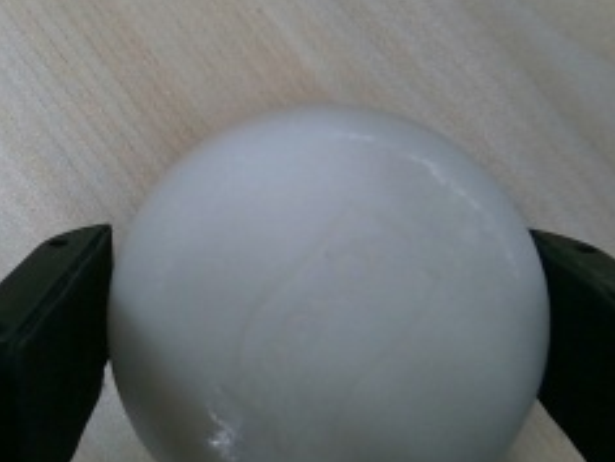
From the camera's point of view, how much farther is pixel (152, 176) than pixel (514, 364)? Reply in plain English.
The camera's distance to pixel (152, 176) is greater than its distance to pixel (514, 364) by 3.5cm.

For my depth test, please say which of pixel (76, 45) and pixel (58, 351) is the farther object. Reply in plain English.
Of pixel (76, 45) and pixel (58, 351), the camera is farther from pixel (76, 45).

pixel (196, 63) vs pixel (308, 176), which is further away
Reply in plain English.
In terms of distance to the camera, between pixel (196, 63) and pixel (308, 176) the larger belongs to pixel (196, 63).

